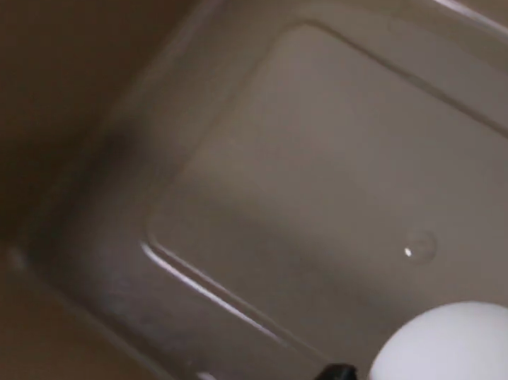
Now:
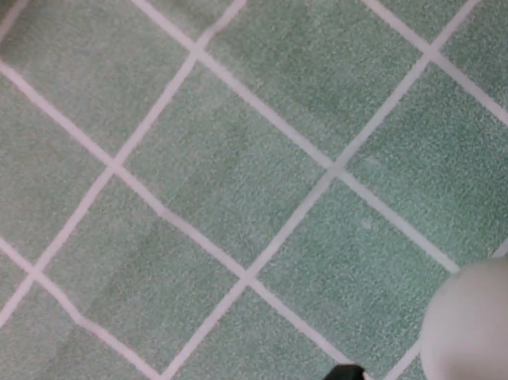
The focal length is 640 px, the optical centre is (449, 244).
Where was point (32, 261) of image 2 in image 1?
out of view
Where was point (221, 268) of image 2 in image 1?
out of view
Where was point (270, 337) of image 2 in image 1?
out of view
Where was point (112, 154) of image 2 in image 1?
out of view
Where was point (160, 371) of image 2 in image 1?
out of view
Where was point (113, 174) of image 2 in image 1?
out of view
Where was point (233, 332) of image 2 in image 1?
out of view
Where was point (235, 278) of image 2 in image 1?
out of view
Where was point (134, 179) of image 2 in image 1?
out of view
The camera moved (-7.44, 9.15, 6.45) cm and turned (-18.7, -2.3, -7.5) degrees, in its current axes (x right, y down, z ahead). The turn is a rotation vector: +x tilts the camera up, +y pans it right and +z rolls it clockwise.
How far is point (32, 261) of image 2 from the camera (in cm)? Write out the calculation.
In image 1: out of view, so can't triangulate
Estimated depth ≈ 18.5 cm
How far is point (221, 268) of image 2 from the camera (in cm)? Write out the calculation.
In image 1: out of view, so can't triangulate
Estimated depth ≈ 18.1 cm
